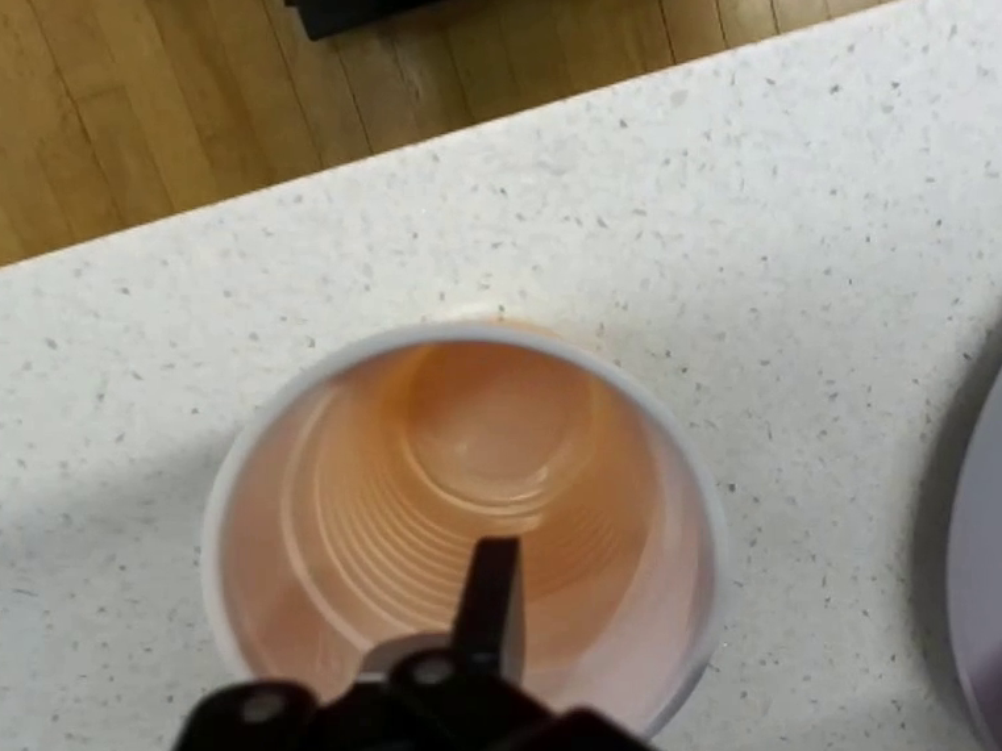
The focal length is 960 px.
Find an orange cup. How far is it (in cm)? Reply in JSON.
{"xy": [461, 432], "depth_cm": 27.7}
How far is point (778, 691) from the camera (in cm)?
31.5
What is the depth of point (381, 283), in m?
0.27
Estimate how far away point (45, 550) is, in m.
0.29
